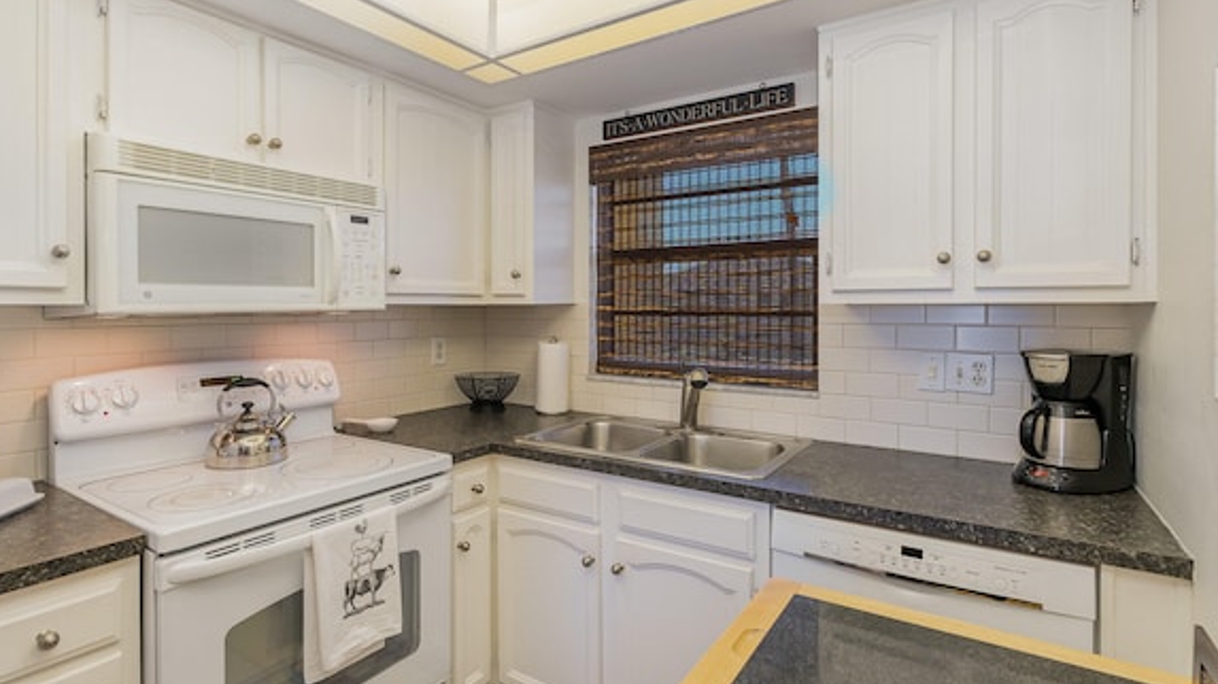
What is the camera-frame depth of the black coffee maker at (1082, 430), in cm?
152.5
